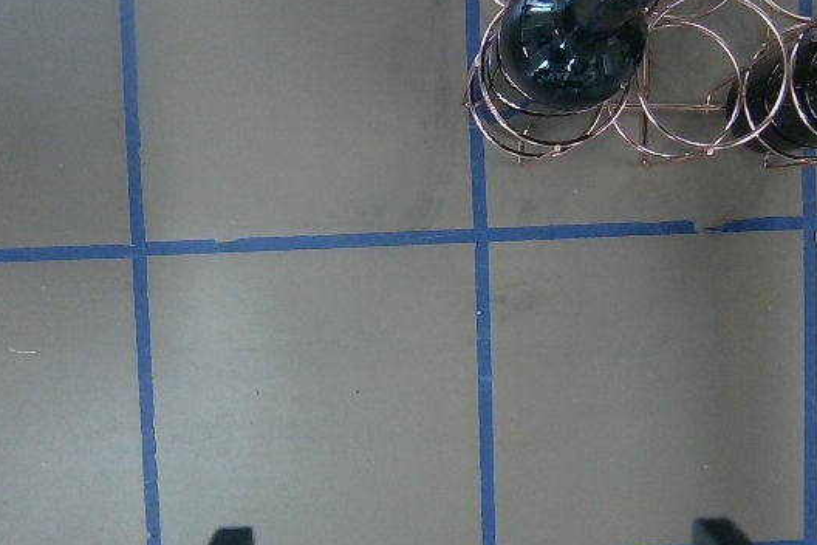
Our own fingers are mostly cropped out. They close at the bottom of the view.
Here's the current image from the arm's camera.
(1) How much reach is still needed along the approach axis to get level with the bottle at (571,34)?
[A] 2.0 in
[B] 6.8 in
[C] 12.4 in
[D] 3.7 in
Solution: B
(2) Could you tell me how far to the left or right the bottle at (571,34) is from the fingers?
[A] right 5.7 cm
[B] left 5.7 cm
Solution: A
